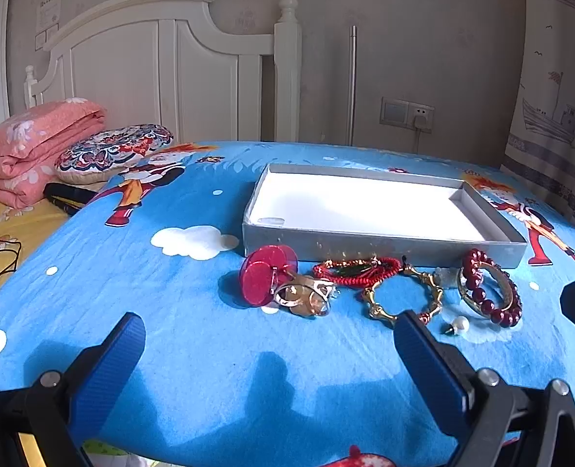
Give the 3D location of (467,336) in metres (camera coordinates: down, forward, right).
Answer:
(0.077, 0.187, 0.136)

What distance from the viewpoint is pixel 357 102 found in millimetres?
880

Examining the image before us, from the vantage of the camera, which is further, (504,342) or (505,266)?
(505,266)

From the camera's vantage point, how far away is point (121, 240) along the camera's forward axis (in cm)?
28.1

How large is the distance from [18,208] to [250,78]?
906 mm

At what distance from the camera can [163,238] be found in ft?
0.940

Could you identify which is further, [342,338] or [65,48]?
[65,48]

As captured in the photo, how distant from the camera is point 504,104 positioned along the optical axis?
737mm

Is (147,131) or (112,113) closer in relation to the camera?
(147,131)

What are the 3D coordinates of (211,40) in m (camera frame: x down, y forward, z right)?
(-0.645, 0.833, -0.244)

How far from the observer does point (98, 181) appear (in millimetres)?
647

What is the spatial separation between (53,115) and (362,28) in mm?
1113

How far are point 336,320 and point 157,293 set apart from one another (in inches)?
5.47

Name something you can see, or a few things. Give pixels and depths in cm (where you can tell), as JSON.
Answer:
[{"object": "pearl", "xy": [460, 325], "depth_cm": 18.5}, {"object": "gold bangle", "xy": [405, 300]}, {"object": "blue cartoon cloth", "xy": [174, 300], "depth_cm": 21.3}, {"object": "dark red bead bracelet", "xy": [490, 288]}, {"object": "shallow grey tray", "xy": [378, 247], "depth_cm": 25.0}, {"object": "red cord bracelet", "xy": [356, 271]}]

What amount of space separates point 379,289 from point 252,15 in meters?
0.977

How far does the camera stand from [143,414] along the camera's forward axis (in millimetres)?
132

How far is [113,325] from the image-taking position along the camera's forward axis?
0.185m

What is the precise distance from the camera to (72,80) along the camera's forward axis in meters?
1.009
